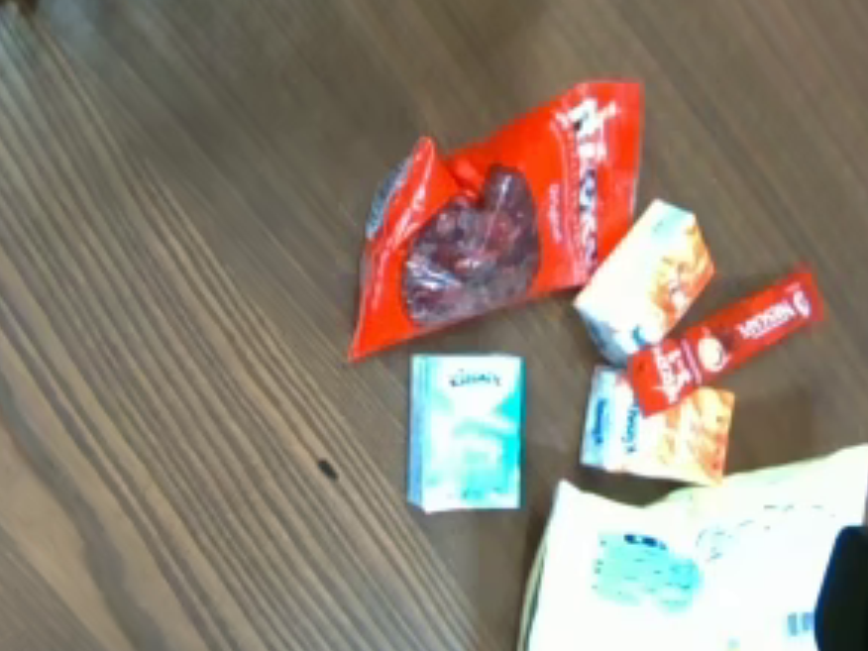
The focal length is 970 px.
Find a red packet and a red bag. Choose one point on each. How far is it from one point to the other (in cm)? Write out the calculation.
Red packet: at (682, 361), depth ~ 49.7 cm
Red bag: at (497, 221), depth ~ 44.2 cm
Gap across the image ~ 12.6 cm
Depth gap = 49.7 - 44.2 = 5.5 cm
Total distance = sqrt(gap across the image**2 + depth gap**2) = sqrt(12.6**2 + 5.5**2) = 13.7 cm
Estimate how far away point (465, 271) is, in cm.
44.5
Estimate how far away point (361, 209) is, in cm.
47.9
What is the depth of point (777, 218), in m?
0.553
